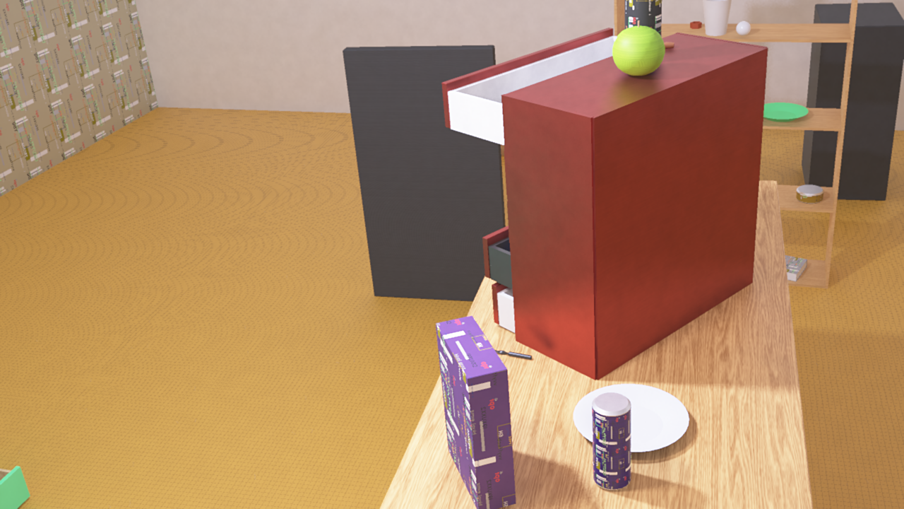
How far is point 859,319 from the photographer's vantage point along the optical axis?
3097 mm

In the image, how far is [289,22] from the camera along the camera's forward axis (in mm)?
5250

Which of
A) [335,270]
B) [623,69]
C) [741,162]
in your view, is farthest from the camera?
[335,270]

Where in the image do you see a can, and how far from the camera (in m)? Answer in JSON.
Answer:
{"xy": [611, 440], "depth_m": 1.333}

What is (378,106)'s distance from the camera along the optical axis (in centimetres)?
314.2

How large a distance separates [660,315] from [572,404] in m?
0.247

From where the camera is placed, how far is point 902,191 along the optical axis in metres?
3.915

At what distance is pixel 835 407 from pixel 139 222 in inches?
114.55

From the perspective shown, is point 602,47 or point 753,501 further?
point 602,47

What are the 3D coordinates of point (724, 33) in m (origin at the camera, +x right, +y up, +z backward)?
(0.850, 0.689, -3.070)

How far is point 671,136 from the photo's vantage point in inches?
61.29

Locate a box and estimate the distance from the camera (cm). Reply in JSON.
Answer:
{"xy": [477, 412], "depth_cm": 128.2}

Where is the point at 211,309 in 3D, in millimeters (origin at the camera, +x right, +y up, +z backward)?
(-853, -194, -3492)

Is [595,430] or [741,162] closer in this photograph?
[595,430]

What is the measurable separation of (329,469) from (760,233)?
129.1 cm

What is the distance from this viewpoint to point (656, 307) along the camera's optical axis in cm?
167.1

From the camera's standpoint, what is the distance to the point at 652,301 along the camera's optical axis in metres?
1.658

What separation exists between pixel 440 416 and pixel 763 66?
0.804 metres

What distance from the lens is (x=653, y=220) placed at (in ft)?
5.221
